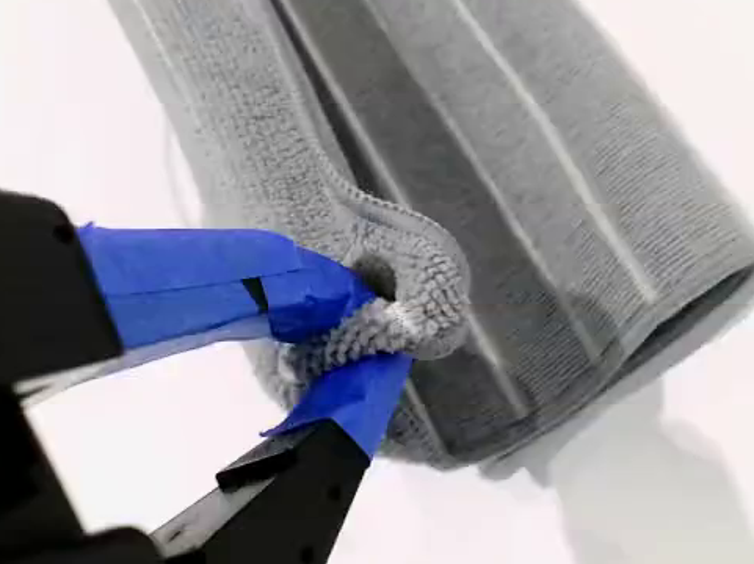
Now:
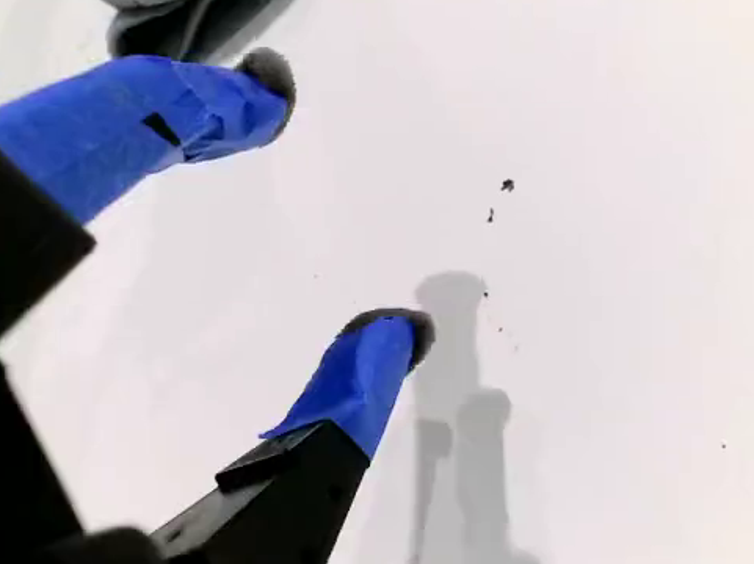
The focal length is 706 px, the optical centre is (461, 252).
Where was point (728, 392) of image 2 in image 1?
out of view
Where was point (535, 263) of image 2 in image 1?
out of view
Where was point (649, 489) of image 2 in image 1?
out of view
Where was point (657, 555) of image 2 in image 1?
out of view
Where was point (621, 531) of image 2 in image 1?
out of view
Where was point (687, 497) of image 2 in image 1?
out of view
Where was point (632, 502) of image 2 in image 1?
out of view
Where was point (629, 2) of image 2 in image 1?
out of view
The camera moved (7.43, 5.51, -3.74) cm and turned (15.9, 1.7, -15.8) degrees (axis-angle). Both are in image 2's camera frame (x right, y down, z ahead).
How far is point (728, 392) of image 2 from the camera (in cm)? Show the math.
Match in image 1: out of view, so can't triangulate
Depth ≈ 12.4 cm
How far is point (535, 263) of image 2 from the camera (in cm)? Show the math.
Match in image 1: out of view, so can't triangulate
Depth ≈ 15.8 cm
